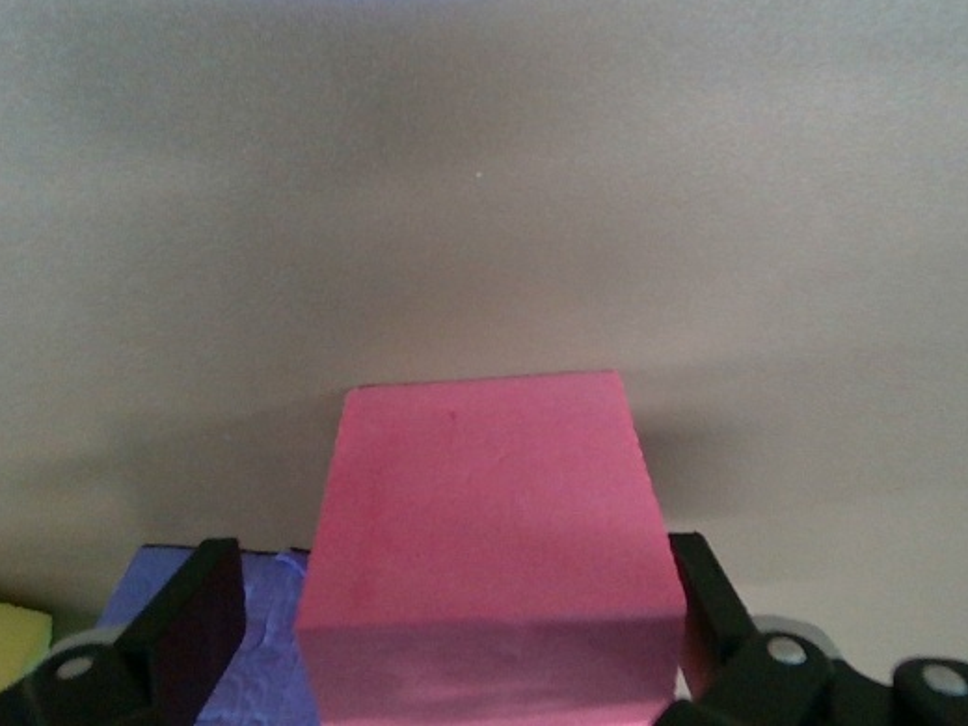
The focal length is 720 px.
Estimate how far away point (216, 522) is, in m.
0.176
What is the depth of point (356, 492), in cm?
13.1
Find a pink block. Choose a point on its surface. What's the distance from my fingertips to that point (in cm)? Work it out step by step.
Where the fingertips would meet: pixel (455, 544), depth ≈ 16.4 cm
Pink block: pixel (492, 581), depth ≈ 11.4 cm
Forward = object depth − fingertip depth = 11.4 − 16.4 = -5.0 cm
Right of the fingertips ≈ 0.9 cm
Down from the fingertips ≈ -1.2 cm
Distance = √(forward² + right² + down²) = √((-5.0)² + 0.9² + (-1.2)²) = 5.2 cm
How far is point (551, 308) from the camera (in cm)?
14.8
